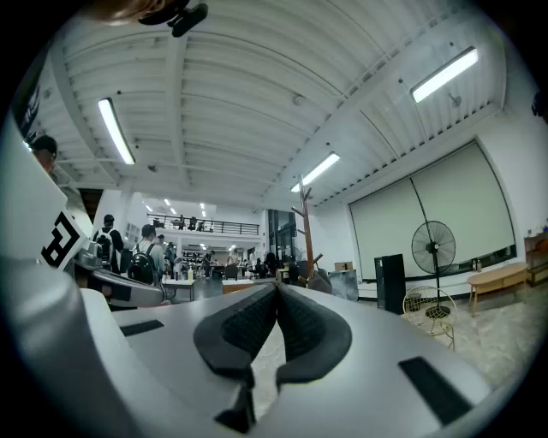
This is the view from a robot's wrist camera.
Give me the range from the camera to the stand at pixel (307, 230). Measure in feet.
Maybe 2.6 feet.
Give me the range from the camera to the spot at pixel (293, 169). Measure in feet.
Maybe 9.1 feet.
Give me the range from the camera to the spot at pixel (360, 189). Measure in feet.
Maybe 10.7 feet.
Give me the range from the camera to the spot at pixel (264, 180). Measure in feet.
Maybe 9.4 feet.
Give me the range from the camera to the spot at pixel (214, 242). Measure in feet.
Maybe 18.7 feet.
